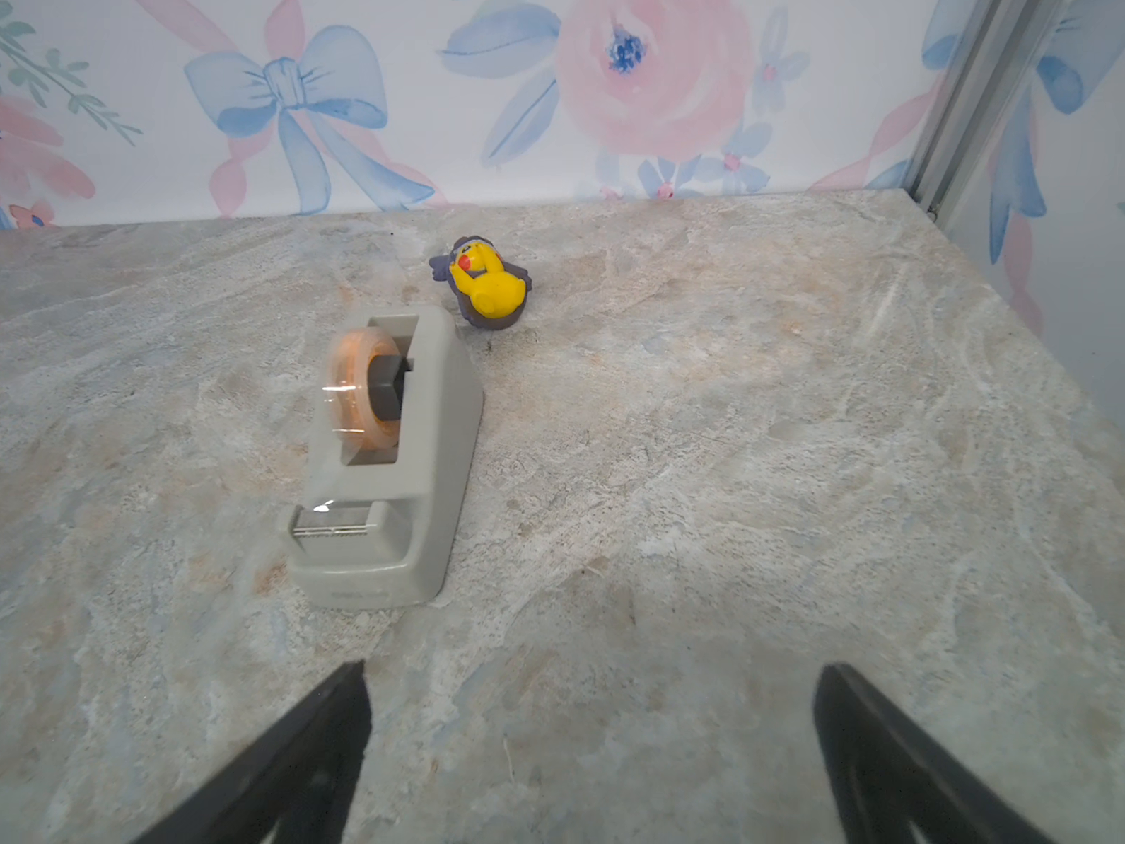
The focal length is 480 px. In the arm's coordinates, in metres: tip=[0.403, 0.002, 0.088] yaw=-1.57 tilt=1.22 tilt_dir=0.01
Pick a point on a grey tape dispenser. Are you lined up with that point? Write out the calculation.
Grey tape dispenser: at (385, 466)
Spot straight below the gripper: (598, 769)
Gap right in the picture ≈ -0.080 m
Gap up in the picture ≈ 0.087 m
Picture right, in the arm's axes = (cos(yaw), sin(yaw)) = (cos(-1.57), sin(-1.57)) = (0.001, -1.000)
Picture up, in the arm's axes = (-sin(yaw), cos(yaw)) = (1.000, 0.001)
Move = gap right · picture right + gap up · picture up = -0.080 · (0.001, -1.000) + 0.087 · (1.000, 0.001) = (0.087, 0.080) m
Goal = tip + move = (0.403, 0.002) + (0.087, 0.080) = (0.490, 0.082) m
Distance to move = √(0.087² + 0.080²) = 0.118 m
Lined up (within 0.02 m)? 0.118 ≥ 0.02, so no
